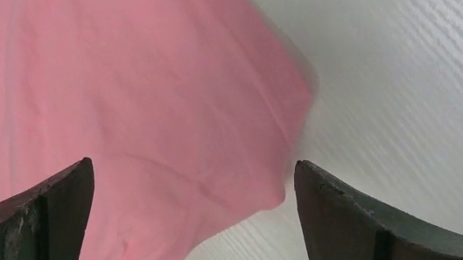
To line up with the cloth seen at <52, 38>, the gripper must shift left.
Along the gripper's pointing direction, the cloth seen at <52, 38> lies ahead of the fingertips by 5.1in.
